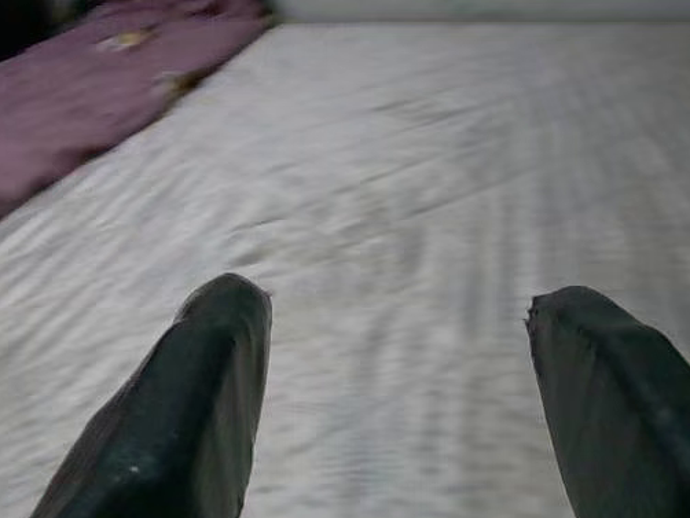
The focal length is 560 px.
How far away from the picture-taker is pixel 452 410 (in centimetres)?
37.4

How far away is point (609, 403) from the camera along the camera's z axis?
7.1 cm

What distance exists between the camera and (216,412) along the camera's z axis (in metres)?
0.065

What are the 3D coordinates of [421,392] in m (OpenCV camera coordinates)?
(0.054, 0.094, 0.390)

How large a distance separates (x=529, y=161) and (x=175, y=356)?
66.2 centimetres

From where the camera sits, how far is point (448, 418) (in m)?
0.369

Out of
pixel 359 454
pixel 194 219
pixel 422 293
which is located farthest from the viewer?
pixel 194 219

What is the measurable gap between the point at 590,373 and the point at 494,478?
0.931 ft

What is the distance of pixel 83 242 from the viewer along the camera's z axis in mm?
600

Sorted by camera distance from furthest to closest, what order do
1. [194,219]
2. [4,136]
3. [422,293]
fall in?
[4,136] > [194,219] > [422,293]

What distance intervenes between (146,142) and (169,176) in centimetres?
13.1

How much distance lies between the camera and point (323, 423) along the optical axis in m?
0.374

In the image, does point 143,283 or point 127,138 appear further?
point 127,138

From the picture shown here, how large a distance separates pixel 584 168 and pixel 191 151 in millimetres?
504

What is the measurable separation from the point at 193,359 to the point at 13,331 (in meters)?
0.499

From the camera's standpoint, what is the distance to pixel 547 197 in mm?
602

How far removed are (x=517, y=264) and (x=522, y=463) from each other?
213mm

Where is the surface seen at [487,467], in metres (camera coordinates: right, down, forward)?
(0.087, 0.128, 0.336)

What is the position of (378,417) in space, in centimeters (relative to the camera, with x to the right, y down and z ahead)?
(2.3, 10.7, 37.5)

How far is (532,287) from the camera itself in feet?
1.562

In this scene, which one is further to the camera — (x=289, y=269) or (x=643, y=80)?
(x=643, y=80)

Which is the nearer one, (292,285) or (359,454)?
(359,454)

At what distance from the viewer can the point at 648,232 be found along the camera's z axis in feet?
1.753
